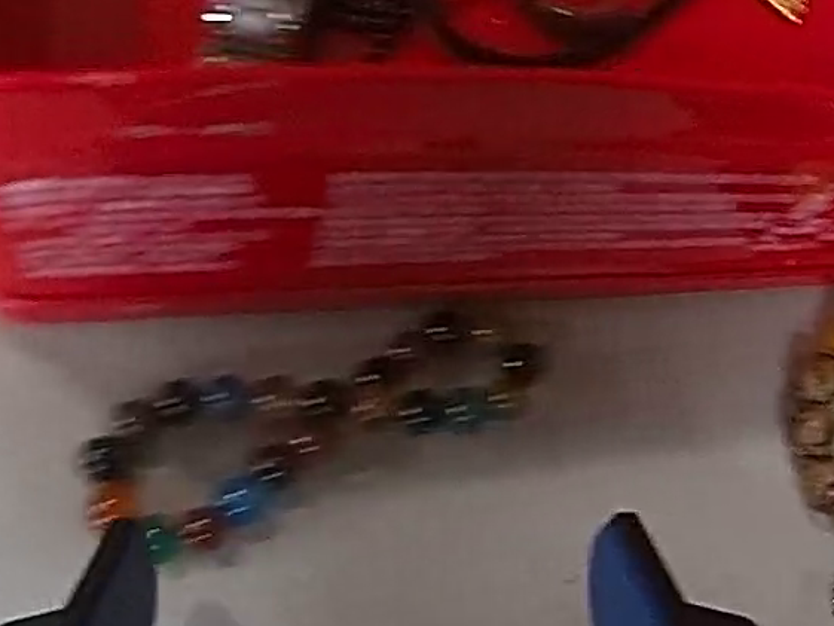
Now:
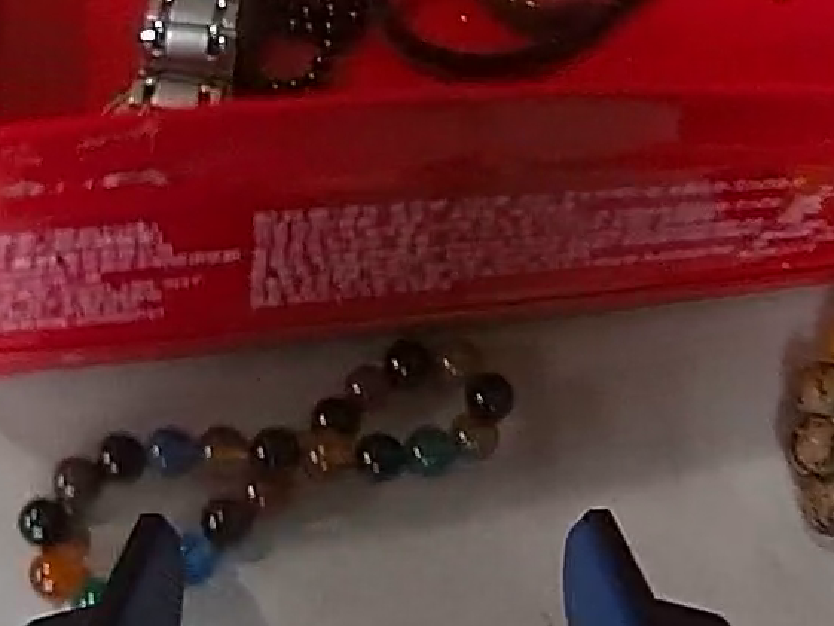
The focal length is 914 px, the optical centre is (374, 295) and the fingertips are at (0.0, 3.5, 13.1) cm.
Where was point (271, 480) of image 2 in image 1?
[321, 429]
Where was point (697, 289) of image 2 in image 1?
[711, 280]
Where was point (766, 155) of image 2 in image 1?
[779, 151]
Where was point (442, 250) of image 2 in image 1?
[489, 222]
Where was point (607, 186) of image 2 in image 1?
[637, 171]
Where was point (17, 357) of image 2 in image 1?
[89, 304]
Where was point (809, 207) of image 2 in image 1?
[816, 206]
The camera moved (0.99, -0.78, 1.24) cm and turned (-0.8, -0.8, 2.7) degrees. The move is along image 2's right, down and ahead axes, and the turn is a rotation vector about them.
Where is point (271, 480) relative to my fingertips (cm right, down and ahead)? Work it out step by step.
Match in image 1: (321, 429)
Lens distortion: small
Without the rotation = (321, 429) rotated by (0.8, 0.8, -2.7) degrees = (340, 418)
Disparity in x = 340 - 271 = 69 px
Pixels from centre = 340 - 374 = -34 px
Depth = (focal length · move right - pixels from centre · move ahead) / disparity = (914 · 0.99 - (-34) · 1.24) / 69 = (904.86 - (-42.16)) / 69 = 947.02 / 69 = 13.7 cm
Right of the camera = (x - centre x) · depth / focal length = (271 - 374) · 13.7 / 914 = -1.5 cm
Down from the camera = (y - centre y) · depth / focal length = (480 - 295) · 13.7 / 914 = 2.8 cm
From the fingertips = (right, down, depth) - fingertips = (-1.5, 2.8, 13.7) - (0.0, 3.5, 13.1) = (-1.5, -0.7, 0.6) cm
Would closing now pinch that exact spot? maybe
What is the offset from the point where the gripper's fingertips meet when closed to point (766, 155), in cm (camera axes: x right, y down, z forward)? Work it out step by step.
Match in image 1: (779, 151)
Lens distortion: too large to triangulate
Depth by eye ≈ 11.4 cm
Right of the camera ≈ 5.3 cm
Down from the camera ≈ -1.9 cm
From the fingertips = (right, down, depth) - fingertips = (5.3, -1.9, 11.4) - (0.0, 3.5, 13.1) = (5.3, -5.4, -1.7) cm
Would closing now pinch that exact spot? no
